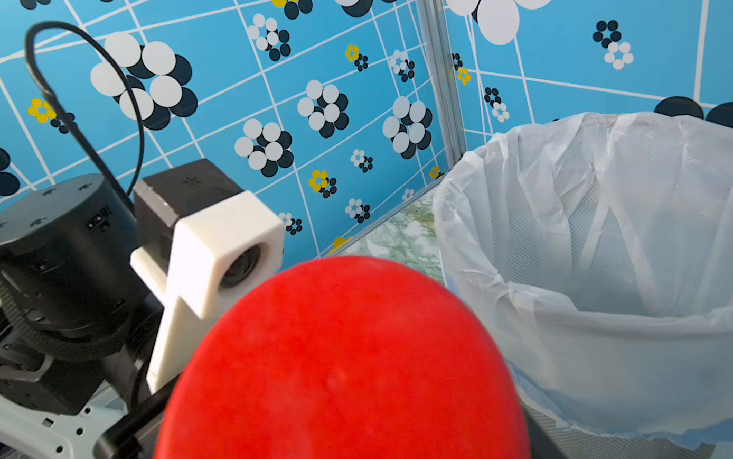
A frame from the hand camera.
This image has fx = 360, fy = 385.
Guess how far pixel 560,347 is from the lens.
Looks like 223 mm.

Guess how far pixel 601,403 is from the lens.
Looks like 240 mm.

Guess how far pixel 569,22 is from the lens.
Looks like 536 mm.

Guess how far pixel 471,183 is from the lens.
Looks like 352 mm.

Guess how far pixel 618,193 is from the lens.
Looks like 370 mm.

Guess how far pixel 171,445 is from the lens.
Looks like 63 mm.

